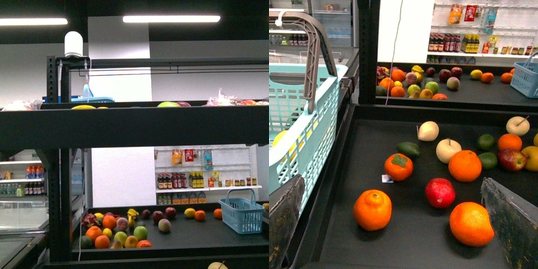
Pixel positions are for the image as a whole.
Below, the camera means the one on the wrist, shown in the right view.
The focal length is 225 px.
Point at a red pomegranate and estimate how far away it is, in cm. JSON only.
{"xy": [440, 192], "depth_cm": 57.7}
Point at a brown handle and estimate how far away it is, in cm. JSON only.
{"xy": [311, 75], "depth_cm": 29.7}
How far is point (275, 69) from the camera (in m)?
0.526
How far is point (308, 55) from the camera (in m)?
0.298
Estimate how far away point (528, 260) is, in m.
0.075
